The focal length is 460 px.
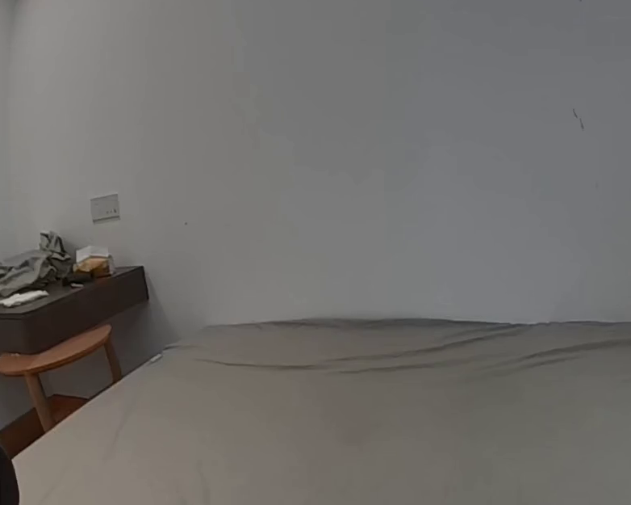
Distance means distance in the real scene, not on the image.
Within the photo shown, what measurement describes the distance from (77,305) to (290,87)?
1025 millimetres

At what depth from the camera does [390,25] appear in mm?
1337

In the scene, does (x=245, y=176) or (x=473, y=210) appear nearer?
(x=473, y=210)

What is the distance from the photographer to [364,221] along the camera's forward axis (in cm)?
147.2

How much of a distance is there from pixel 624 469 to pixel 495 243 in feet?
2.78

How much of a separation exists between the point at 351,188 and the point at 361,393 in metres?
0.68

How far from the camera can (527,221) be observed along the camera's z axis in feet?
4.18

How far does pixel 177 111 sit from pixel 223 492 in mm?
1351

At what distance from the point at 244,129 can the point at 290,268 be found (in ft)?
1.64

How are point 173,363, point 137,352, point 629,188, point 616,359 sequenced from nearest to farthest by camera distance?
1. point 616,359
2. point 629,188
3. point 173,363
4. point 137,352

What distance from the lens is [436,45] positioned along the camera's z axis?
1294mm

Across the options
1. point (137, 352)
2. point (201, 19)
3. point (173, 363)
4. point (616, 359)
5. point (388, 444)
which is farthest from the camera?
point (137, 352)

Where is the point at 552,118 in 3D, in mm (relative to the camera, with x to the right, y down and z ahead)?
(669, -419, 1196)

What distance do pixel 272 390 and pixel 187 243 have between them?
32.00 inches

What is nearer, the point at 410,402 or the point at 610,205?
the point at 410,402

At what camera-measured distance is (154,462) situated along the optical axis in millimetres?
887

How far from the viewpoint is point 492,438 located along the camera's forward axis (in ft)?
2.53

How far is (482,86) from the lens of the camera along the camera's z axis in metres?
1.26

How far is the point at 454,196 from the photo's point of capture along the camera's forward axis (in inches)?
53.08

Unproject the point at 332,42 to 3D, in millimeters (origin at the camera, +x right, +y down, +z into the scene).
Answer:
(14, -673, 1415)

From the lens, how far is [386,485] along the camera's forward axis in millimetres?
703

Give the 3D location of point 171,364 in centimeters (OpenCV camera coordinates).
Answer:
(-47.5, 33.2, 142.9)
